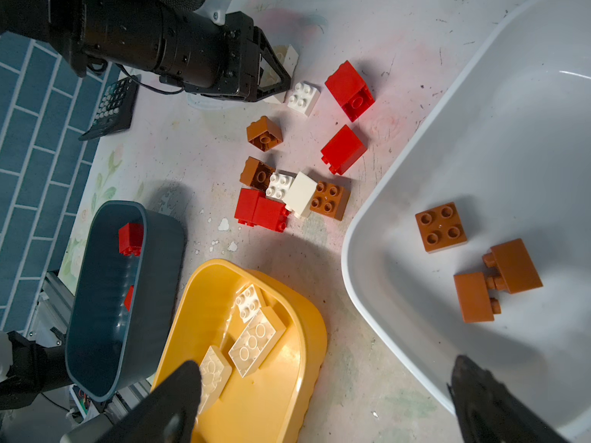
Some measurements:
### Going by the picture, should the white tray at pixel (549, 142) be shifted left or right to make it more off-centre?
right

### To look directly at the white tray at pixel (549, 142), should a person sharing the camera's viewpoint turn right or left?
right

